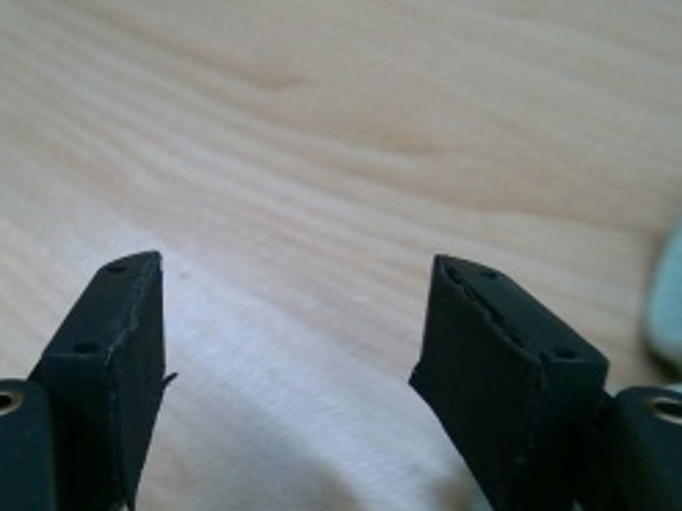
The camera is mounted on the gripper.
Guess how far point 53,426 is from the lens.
Its depth is about 6.2 centimetres.
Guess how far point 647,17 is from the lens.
Its depth is about 27.6 centimetres.
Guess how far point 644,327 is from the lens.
Its depth is about 17.1 centimetres.
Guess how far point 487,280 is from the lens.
Its depth is about 9.4 centimetres.
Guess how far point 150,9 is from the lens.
Its depth is about 22.1 centimetres.
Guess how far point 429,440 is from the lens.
Its depth is about 14.1 centimetres.
